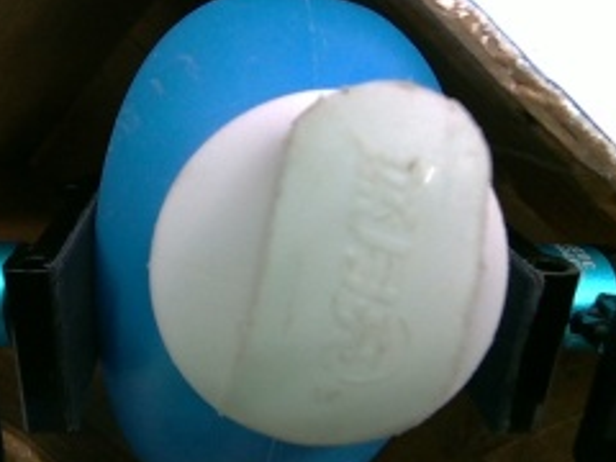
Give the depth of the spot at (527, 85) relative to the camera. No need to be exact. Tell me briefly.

The spot at (527, 85) is at a depth of 84 millimeters.

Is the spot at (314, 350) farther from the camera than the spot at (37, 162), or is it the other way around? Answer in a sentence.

For the spot at (314, 350) versus the spot at (37, 162), the deeper object is the spot at (37, 162).

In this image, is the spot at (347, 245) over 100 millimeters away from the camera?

no

